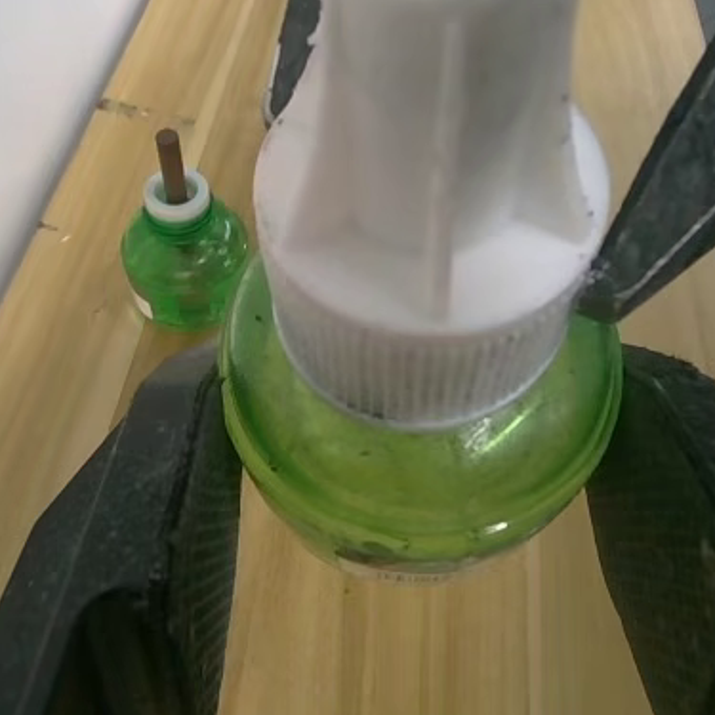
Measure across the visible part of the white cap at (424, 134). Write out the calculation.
Real size ~ 2.5 cm
Edges: (269, 134), (592, 134)
Apparent size = 592 - 269 = 323 px
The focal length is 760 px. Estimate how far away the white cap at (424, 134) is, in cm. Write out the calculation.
Distance from the camera = focal length * real size / apparent size = 760 * 2.5 / 323 = 5.9 cm
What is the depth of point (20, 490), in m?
0.224
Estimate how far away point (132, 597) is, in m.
0.057
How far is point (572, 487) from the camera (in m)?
0.072
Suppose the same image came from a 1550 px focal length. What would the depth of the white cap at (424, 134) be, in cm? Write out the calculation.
Distance from the camera = focal length * real size / apparent size = 1550 * 2.5 / 323 = 12.0 cm
